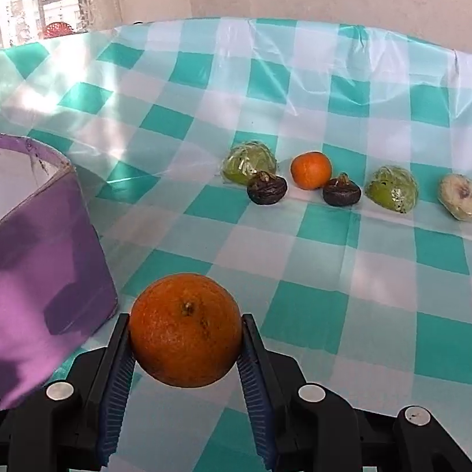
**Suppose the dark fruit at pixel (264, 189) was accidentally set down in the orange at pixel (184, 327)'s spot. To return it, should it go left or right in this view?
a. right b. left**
a

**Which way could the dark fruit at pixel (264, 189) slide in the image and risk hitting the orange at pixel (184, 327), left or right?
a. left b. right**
a

